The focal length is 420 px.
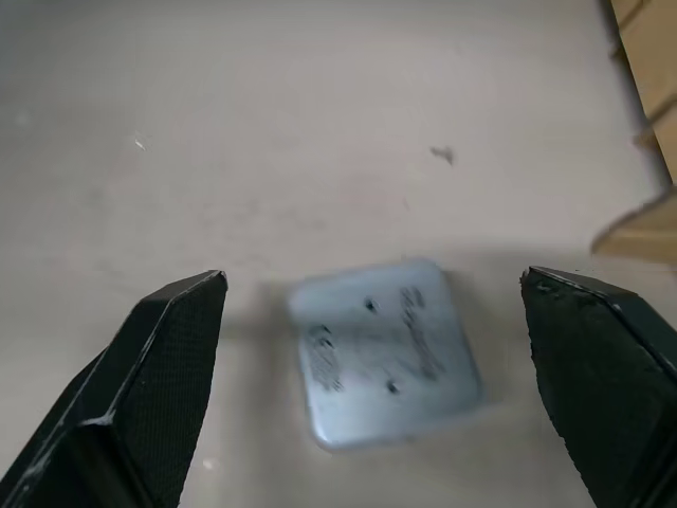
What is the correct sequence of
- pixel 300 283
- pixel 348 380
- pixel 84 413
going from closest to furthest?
pixel 84 413
pixel 348 380
pixel 300 283

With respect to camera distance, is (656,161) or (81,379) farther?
(656,161)

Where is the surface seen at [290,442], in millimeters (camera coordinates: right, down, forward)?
(-11, 48, 104)

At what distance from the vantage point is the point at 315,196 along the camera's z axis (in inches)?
5.42

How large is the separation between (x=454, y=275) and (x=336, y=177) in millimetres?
50

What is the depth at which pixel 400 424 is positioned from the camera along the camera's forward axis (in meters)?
0.09

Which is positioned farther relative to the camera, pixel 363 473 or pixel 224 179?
pixel 224 179

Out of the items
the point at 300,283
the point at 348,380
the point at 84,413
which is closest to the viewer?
the point at 84,413

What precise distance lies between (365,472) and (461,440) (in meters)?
0.03

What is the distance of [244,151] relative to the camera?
0.14 meters

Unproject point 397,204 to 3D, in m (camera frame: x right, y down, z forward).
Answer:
(0.021, -0.016, 0.136)

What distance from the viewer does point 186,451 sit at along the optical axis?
0.07 metres

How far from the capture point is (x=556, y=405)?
81mm

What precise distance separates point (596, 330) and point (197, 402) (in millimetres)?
74

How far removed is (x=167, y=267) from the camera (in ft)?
0.41

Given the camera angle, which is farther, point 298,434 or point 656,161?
point 656,161

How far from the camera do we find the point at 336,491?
99mm

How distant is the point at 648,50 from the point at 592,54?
28 millimetres

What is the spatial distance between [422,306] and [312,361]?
3.0 cm

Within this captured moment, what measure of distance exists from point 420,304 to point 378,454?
0.128ft

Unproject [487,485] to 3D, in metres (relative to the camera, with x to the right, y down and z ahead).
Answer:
(0.035, 0.052, 0.093)

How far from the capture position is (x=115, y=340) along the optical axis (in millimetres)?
65

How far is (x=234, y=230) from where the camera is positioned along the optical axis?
0.432 ft
